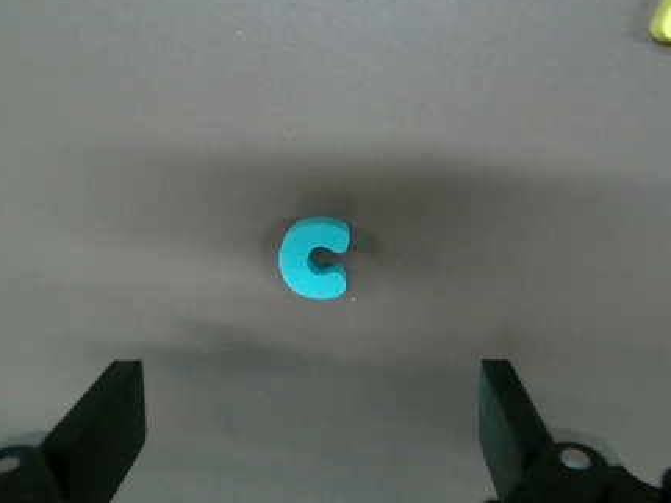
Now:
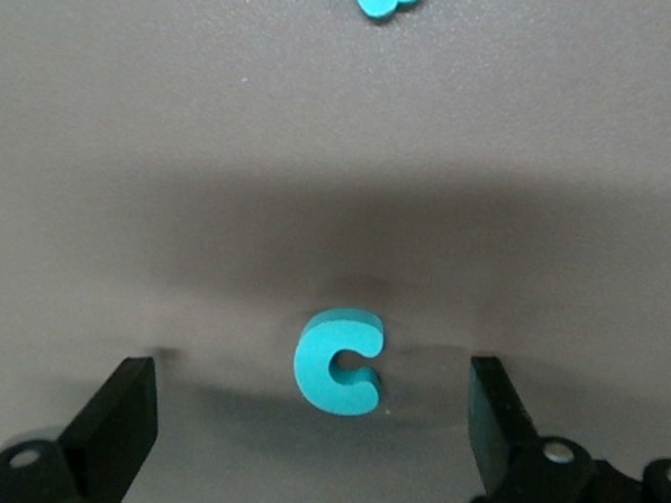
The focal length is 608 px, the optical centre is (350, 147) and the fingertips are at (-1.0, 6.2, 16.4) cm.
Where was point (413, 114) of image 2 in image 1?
[375, 62]
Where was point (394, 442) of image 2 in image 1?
[359, 328]
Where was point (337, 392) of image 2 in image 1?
[313, 281]
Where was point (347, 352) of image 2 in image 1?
[321, 249]
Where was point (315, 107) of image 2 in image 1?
[296, 54]
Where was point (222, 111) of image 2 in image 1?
[222, 58]
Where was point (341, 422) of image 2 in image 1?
[316, 308]
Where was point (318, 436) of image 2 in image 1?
[296, 337]
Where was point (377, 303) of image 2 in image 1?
[346, 214]
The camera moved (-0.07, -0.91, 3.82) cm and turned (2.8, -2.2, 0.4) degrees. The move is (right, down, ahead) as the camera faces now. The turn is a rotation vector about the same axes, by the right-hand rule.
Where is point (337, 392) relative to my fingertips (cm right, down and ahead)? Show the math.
Match in image 1: (313, 281)
Lens distortion: small
Without the rotation = (313, 281) rotated by (-2.8, 2.2, -0.4) degrees = (337, 312)
Parallax in y = 312 − 392 = -80 px
Pixels from centre = 312 − 147 = 165 px
Depth = (focal length × move down − pixels from centre × move ahead) ÷ parallax = (608 × (-0.91) − 165 × 3.82) ÷ (-80) = (-553.28 − 630.3) ÷ (-80) = -1183.58 ÷ (-80) = 14.8 cm
Right of the camera = (x − centre x) × depth ÷ focal length = (337 − 350) × 14.8 ÷ 608 = -0.3 cm
Down from the camera = (y − centre y) × depth ÷ focal length = (392 − 147) × 14.8 ÷ 608 = 6.0 cm
Offset = (right, down, depth) − fingertips = (-0.3, 6.0, 14.8) − (-1.0, 6.2, 16.4) = (0.7, -0.2, -1.6) cm
Would closing now pinch that exact spot? yes
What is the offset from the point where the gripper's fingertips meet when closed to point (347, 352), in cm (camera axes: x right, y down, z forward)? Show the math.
Match in image 1: (321, 249)
Lens distortion: small
Without the rotation = (321, 249) rotated by (-2.8, 2.2, -0.4) degrees = (345, 280)
Parallax in y = 280 − 352 = -72 px
Pixels from centre = 280 − 147 = 133 px
Depth = (focal length × move down − pixels from centre × move ahead) ÷ parallax = (608 × (-0.91) − 133 × 3.82) ÷ (-72) = (-553.28 − 508.06) ÷ (-72) = -1061.34 ÷ (-72) = 14.7 cm
Right of the camera = (x − centre x) × depth ÷ focal length = (347 − 350) × 14.7 ÷ 608 = -0.1 cm
Down from the camera = (y − centre y) × depth ÷ focal length = (352 − 147) × 14.7 ÷ 608 = 5.0 cm
Offset = (right, down, depth) − fingertips = (-0.1, 5.0, 14.7) − (-1.0, 6.2, 16.4) = (0.9, -1.2, -1.7) cm
Would closing now pinch that exact spot? maybe
